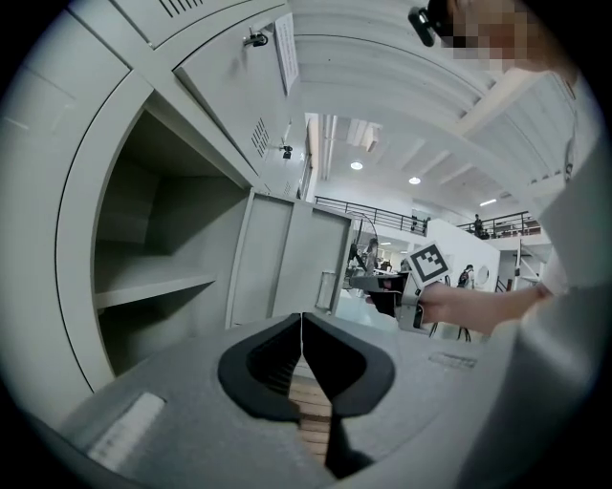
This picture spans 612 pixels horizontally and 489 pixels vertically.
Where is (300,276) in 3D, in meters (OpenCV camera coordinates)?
(-0.007, 0.081, 0.326)

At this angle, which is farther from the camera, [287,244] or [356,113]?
[356,113]

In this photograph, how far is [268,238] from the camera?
309mm

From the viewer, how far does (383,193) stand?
17.213 feet

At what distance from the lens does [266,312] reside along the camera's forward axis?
0.307 meters

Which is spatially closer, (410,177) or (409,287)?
(409,287)

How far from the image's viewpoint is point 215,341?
60 mm

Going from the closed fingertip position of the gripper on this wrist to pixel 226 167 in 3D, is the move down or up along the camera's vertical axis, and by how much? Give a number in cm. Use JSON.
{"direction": "up", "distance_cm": 17.9}

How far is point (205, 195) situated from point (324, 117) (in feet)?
15.211

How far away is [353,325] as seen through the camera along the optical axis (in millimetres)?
83

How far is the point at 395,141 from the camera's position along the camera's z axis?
335.3 centimetres

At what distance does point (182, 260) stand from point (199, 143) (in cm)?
30.7

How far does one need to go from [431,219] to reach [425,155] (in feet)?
8.905

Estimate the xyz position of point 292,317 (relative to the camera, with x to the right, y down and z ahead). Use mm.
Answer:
(-8, 55, 96)

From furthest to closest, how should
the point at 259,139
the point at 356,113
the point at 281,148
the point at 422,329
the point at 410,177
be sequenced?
the point at 410,177, the point at 356,113, the point at 281,148, the point at 259,139, the point at 422,329

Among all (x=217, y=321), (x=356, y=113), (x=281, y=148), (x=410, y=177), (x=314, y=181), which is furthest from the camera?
(x=314, y=181)

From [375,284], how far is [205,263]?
382mm

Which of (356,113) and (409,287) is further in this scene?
(356,113)

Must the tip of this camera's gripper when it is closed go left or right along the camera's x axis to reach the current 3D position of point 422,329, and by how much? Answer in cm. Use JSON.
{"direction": "right", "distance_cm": 20.5}

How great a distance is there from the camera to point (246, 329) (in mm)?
77

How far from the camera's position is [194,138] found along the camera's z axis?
0.134 meters

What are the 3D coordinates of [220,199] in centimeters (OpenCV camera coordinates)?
(-20.2, -10.4, 31.6)

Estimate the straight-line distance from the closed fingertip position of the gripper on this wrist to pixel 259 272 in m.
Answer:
0.223

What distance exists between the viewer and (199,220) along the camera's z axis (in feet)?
1.040

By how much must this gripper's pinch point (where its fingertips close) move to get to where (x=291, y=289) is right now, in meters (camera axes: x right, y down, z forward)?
(-0.036, 0.057, 0.209)

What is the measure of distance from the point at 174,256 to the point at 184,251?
0.041 meters

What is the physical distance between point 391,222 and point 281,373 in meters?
6.353
